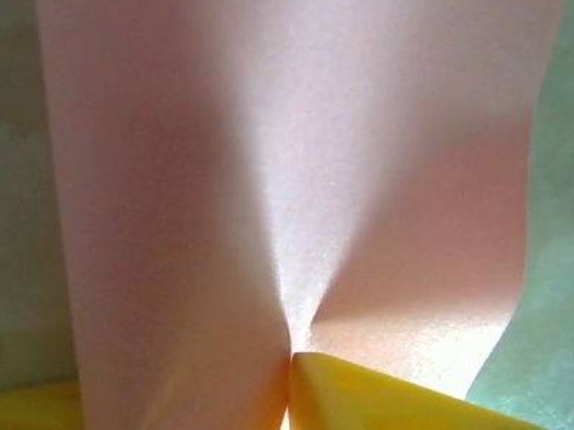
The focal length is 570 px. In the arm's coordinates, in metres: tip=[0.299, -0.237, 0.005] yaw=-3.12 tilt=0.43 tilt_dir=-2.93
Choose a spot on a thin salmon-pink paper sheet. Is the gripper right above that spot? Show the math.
Thin salmon-pink paper sheet: pixel (297, 16)
Going straight down, the gripper lands at: (208, 379)
Offset right in the image ≈ 0.009 m
Offset up in the image ≈ 0.058 m
Image right, in the arm's axes = (cos(yaw), sin(yaw)) = (cos(-3.12), sin(-3.12)) = (-1.000, -0.022)
Image up, in the arm's axes = (-sin(yaw), cos(yaw)) = (0.022, -1.000)
Move = offset right * image right + offset up * image up = 0.009 * (-1.000, -0.022) + 0.058 * (0.022, -1.000) = (-0.008, -0.058) m
Goal = tip + move = (0.299, -0.237) + (-0.008, -0.058) = (0.291, -0.295) m
Length of the move = sqrt((-0.008)^2 + (-0.058)^2) = 0.059 m
Lined up (within 0.02 m)? 0.059 >= 0.02, so no
